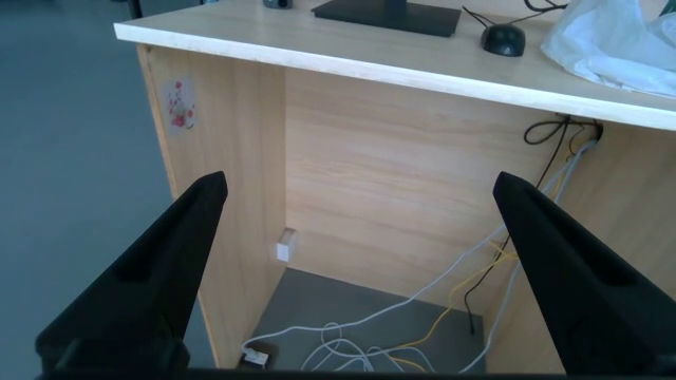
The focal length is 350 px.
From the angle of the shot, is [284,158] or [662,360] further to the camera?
[284,158]

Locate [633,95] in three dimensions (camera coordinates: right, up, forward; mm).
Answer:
(309, 107, 350)

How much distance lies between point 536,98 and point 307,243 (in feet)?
2.874

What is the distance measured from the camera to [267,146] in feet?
2.789

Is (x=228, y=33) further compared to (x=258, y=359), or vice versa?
(x=258, y=359)

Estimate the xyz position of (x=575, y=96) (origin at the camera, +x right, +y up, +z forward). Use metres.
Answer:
(0.242, 0.102, 0.340)

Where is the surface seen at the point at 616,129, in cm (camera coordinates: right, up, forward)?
(54.7, 13.5, 65.7)

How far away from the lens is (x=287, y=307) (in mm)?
1111

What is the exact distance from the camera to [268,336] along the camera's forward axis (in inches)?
41.19

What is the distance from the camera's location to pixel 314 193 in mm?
1012

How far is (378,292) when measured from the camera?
3.791 ft

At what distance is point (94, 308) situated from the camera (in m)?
0.071

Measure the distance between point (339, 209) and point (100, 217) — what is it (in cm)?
102.1

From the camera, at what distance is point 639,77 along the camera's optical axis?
34.7cm

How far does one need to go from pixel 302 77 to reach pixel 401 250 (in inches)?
22.95

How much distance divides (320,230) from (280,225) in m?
0.126

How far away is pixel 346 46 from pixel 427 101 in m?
0.427

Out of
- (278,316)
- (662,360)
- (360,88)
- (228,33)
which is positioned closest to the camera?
(662,360)

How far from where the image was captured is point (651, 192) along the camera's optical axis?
1.780 ft

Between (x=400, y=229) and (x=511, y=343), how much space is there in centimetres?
41.0

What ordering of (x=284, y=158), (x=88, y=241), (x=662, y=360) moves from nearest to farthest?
(x=662, y=360)
(x=284, y=158)
(x=88, y=241)

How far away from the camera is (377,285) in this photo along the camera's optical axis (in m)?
1.169

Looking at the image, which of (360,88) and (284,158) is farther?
(284,158)
